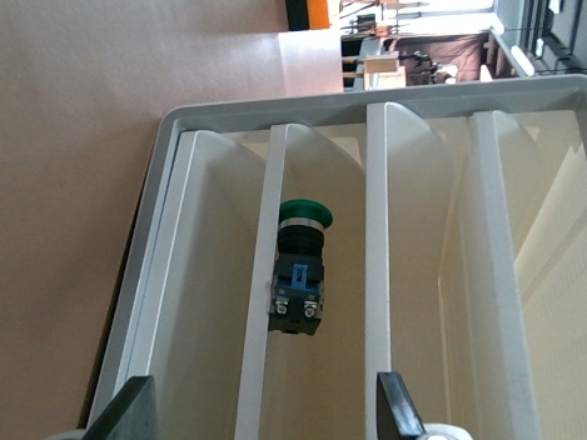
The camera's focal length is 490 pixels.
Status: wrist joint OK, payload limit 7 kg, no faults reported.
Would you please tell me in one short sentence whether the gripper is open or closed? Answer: The gripper is open.
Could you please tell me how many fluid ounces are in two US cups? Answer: 16 US fluid ounces
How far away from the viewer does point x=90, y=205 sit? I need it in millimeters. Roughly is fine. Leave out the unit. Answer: 264
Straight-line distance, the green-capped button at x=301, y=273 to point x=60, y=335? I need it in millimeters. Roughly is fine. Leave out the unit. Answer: 128
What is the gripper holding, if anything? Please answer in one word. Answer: Nothing
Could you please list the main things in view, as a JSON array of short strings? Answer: ["light-coloured bin with dividers", "push button with a green cap", "gripper fingers", "brown surface", "cluttered background"]
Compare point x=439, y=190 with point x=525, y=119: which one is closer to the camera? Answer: point x=525, y=119
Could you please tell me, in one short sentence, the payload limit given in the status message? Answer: The payload limit is 7 kg.
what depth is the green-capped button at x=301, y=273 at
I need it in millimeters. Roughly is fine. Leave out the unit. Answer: 280
